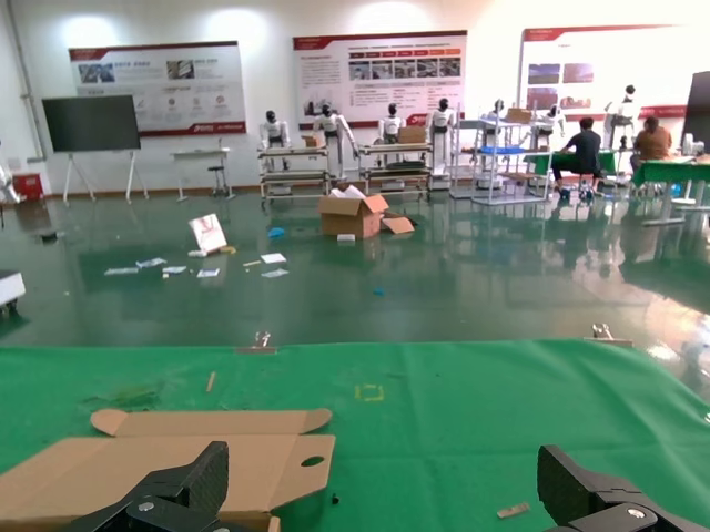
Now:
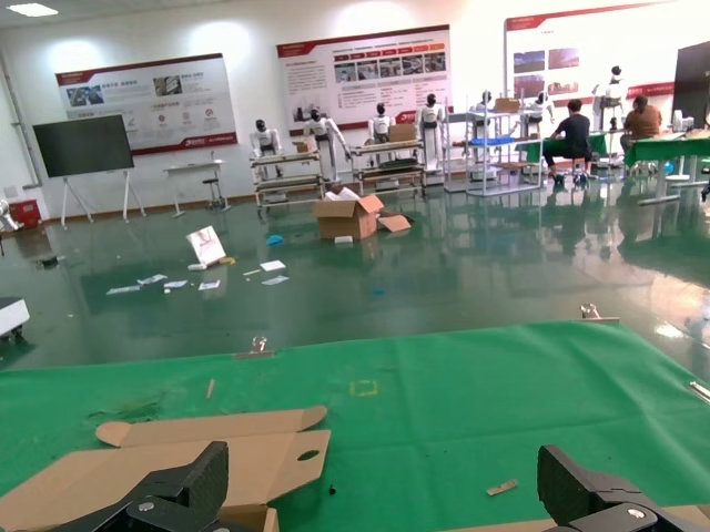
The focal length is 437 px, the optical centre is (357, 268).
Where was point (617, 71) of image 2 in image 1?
[631, 90]
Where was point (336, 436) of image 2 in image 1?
[340, 442]
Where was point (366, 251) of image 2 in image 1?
[368, 250]
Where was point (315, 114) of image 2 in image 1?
[326, 110]
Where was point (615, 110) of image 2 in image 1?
[626, 129]
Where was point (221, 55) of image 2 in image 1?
[236, 43]
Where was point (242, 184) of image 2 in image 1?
[248, 174]
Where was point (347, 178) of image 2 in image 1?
[353, 177]
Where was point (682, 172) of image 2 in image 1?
[688, 196]
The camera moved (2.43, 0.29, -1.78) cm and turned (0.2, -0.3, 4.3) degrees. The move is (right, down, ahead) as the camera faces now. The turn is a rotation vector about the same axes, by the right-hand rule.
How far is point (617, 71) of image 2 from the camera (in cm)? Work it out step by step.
Match in image 1: (631, 90)
Lens distortion: small
With the camera's turn undone = (631, 90) rotated by (-0.2, 0.3, -4.3) degrees = (620, 71)
Disparity in x = 620 - 617 = 3 px, too small to triangulate
Depth by eye ≈ 583.7 cm
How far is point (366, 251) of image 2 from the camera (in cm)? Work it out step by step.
Match in image 1: (368, 250)
Lens distortion: small
With the camera's turn undone = (368, 250) rotated by (-0.2, 0.3, -4.3) degrees = (369, 251)
Disparity in x = 369 - 366 = 3 px, too small to triangulate
Depth by eye ≈ 449.1 cm
